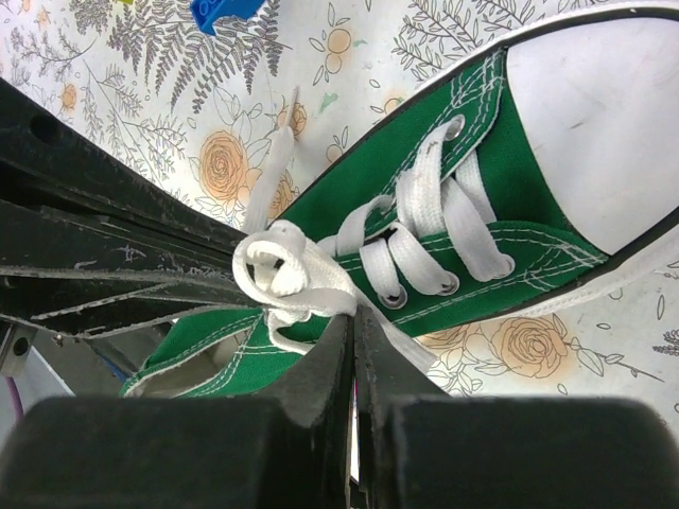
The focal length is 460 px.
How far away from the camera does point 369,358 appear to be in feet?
0.318

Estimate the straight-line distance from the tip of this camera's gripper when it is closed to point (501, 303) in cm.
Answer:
4.8

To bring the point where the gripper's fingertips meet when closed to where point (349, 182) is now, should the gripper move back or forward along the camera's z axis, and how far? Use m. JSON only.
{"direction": "forward", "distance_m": 0.032}

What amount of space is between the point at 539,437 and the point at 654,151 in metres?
0.114

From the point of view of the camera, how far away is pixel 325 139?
0.732 ft

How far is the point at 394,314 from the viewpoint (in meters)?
0.153

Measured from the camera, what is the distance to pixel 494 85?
0.138 meters

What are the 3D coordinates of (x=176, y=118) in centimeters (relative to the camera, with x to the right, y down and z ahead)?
(-9.9, -8.3, 28.5)

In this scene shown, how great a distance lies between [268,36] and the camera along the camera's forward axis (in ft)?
0.772

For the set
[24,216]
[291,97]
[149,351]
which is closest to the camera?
[24,216]

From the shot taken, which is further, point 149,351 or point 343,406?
point 149,351

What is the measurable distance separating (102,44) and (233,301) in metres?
0.263

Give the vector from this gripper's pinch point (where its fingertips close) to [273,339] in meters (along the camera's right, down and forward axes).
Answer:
(-0.028, 0.010, 0.013)

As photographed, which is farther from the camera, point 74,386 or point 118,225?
point 74,386

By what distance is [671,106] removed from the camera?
0.111 meters

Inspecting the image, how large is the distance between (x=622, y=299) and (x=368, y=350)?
0.110 m

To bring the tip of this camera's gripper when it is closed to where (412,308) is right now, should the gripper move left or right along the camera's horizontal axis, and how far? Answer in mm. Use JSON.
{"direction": "right", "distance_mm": 19}

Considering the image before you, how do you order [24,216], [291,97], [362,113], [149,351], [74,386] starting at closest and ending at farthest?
[24,216], [362,113], [291,97], [149,351], [74,386]

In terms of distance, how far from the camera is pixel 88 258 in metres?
0.119

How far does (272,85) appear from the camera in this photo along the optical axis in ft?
0.781

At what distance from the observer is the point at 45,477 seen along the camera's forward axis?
31 mm

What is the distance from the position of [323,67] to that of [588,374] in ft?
0.577

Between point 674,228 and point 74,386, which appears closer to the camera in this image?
point 674,228

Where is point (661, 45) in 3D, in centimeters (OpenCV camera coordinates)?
(8.2, -5.3, 11.3)

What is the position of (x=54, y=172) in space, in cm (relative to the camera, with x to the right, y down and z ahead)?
(-7.1, -2.1, 11.7)

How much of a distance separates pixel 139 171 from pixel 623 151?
11.29 inches

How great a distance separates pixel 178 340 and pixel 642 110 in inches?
7.74
